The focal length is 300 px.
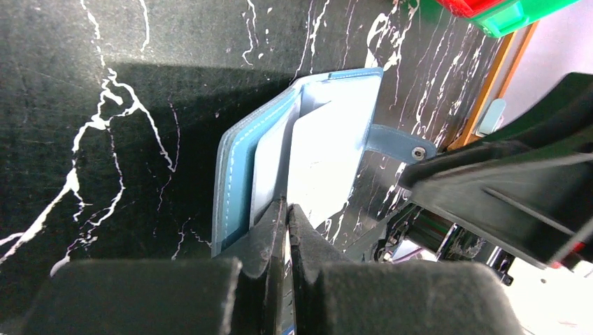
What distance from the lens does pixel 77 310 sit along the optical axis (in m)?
0.031

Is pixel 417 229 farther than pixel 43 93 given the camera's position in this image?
Yes

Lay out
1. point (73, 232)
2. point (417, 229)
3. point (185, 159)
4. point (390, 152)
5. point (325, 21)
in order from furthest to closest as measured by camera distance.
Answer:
point (417, 229)
point (390, 152)
point (325, 21)
point (185, 159)
point (73, 232)

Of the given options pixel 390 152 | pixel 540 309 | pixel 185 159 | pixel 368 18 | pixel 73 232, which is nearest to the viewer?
pixel 73 232

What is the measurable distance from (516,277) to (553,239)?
11.81 inches

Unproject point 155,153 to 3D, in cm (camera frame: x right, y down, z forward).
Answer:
(-4.7, -0.6, 10.4)

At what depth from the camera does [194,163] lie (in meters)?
0.118

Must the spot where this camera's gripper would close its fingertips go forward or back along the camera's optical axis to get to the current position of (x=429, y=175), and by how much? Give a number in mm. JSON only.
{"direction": "forward", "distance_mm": 27}

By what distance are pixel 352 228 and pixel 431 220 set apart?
229 mm

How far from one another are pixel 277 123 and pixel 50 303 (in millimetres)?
99

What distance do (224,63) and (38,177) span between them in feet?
0.218

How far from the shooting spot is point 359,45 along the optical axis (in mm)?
169

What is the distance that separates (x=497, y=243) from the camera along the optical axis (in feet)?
0.523

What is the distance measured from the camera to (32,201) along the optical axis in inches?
3.22

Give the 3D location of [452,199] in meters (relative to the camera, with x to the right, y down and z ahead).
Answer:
(0.085, 0.015, 0.158)

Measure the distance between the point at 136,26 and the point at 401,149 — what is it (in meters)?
0.171

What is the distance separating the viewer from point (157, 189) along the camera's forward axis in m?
0.111

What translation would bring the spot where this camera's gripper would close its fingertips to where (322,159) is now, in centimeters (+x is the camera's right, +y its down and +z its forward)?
(2.0, -2.4, 2.0)

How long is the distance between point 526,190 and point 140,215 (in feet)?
0.594

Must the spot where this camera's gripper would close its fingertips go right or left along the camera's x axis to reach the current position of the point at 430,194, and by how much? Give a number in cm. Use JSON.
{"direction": "right", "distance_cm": 7.5}

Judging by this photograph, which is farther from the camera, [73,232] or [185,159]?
[185,159]

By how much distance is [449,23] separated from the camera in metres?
0.261

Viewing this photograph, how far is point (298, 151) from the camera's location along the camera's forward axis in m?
0.142

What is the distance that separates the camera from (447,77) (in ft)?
1.072

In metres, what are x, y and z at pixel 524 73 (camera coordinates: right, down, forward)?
(0.422, -0.176, 0.541)

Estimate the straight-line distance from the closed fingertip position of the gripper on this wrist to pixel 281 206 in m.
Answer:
0.017

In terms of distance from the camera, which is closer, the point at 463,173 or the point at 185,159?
the point at 185,159
